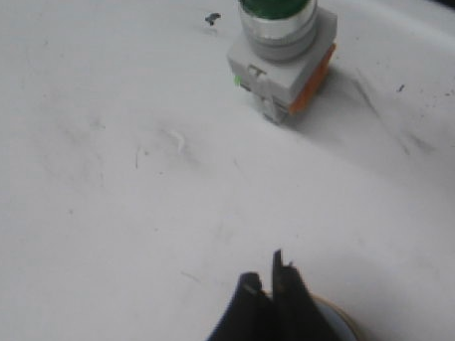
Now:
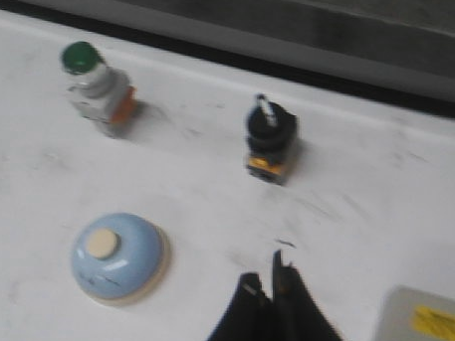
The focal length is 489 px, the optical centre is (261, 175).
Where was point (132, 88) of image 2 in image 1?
[333, 47]
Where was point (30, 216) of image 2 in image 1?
[132, 238]
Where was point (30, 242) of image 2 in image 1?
[129, 286]
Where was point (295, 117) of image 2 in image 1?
out of view
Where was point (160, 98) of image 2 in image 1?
[362, 66]
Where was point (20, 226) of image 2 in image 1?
[115, 253]
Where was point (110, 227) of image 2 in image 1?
hidden
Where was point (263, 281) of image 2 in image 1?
on the gripper
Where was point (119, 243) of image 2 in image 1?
out of view
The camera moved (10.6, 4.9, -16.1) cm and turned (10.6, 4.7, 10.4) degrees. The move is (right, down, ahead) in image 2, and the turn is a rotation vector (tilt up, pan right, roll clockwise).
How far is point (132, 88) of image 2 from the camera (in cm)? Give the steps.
In image 1: (333, 47)
Lens distortion: small
Without the rotation = (333, 47) rotated by (-10.6, -4.7, -10.4) degrees = (276, 134)
Parallax in x = 276 - 132 = 144 px
Pixels from centre = 276 - 261 = 15 px
Depth = (focal length · move right - pixels from centre · move ahead) / parallax = (489 · 10.6 - 15 · (-16.1)) / 144 = (5183.4 - (-241.5)) / 144 = 5424.9 / 144 = 37.7 cm
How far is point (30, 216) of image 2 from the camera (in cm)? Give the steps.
In image 1: (132, 238)
Lens distortion: small
Without the rotation = (132, 238) rotated by (-10.6, -4.7, -10.4) degrees = (104, 364)
Parallax in y = 364 - 216 = 148 px
Pixels from centre = 364 - 175 = 189 px
Depth = (focal length · move down - pixels from centre · move ahead) / parallax = (489 · 4.9 - 189 · (-16.1)) / 148 = (2396.1 - (-3042.9)) / 148 = 5439 / 148 = 36.8 cm
